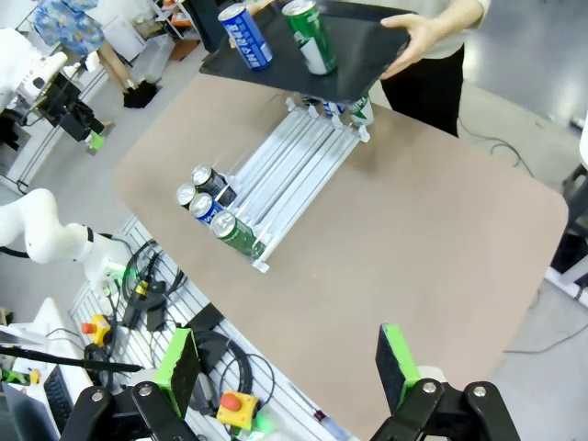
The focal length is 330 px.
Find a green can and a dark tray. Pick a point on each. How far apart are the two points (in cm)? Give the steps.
Green can: pixel (227, 227), depth ≈ 58.2 cm
Dark tray: pixel (366, 48), depth ≈ 53.8 cm
Offset across the image ≈ 40.9 cm
Depth offset = 58.2 − 53.8 = 4.4 cm
Distance = √(offset across the image² + depth offset²) = √(40.9² + 4.4²) = 41.1 cm
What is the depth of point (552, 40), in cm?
161.4
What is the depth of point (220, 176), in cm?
70.6
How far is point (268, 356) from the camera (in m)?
0.609
